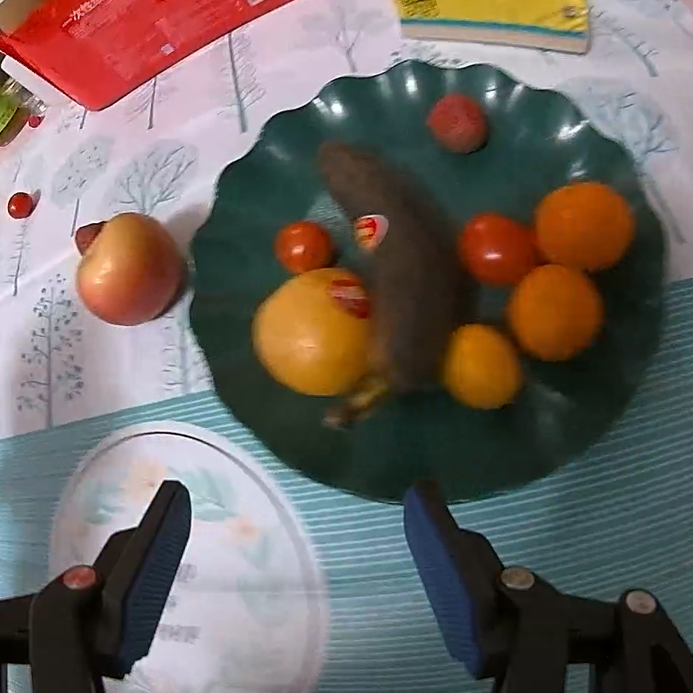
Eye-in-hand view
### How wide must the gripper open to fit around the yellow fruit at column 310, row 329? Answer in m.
0.052 m

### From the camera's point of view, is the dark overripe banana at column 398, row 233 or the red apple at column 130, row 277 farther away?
the red apple

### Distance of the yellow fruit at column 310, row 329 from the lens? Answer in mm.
177 mm

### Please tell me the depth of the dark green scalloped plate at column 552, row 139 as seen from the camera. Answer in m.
0.187 m

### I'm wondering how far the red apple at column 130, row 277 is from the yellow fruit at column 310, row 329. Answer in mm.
114 mm

